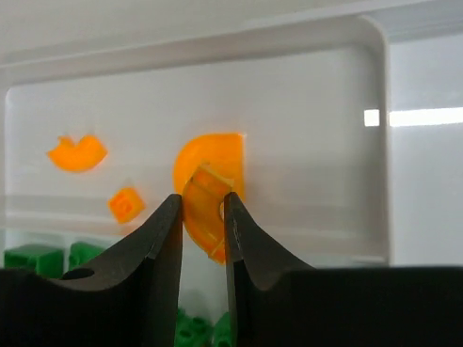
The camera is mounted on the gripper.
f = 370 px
[INFO] the orange brick - width: 0.7 in
[INFO] the curved orange lego at (x=71, y=157) est. width: 0.7 in
